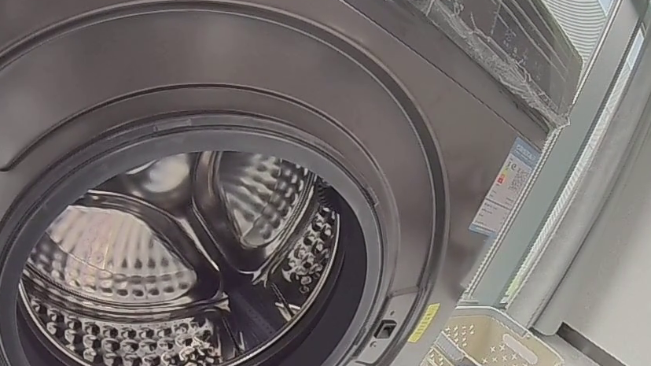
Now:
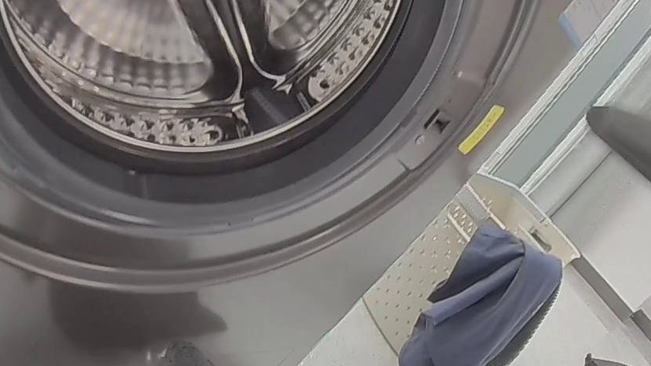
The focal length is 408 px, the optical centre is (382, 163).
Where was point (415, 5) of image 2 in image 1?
[348, 247]
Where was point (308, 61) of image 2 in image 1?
[277, 254]
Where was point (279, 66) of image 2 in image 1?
[253, 262]
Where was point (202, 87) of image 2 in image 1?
[189, 291]
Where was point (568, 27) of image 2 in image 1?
[480, 229]
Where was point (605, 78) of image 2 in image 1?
[566, 165]
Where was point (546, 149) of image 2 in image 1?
[526, 244]
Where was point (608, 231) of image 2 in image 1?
[604, 307]
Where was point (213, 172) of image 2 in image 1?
out of view
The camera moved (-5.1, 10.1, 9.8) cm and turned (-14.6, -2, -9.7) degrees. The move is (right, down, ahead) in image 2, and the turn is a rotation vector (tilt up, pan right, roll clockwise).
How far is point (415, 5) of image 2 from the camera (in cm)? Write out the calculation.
Same point in image 1: (348, 247)
Lens distortion: too large to triangulate
Estimated depth ≈ 29.7 cm
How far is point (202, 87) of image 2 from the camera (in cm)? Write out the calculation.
Same point in image 1: (189, 291)
Lens distortion: too large to triangulate
Estimated depth ≈ 54.5 cm
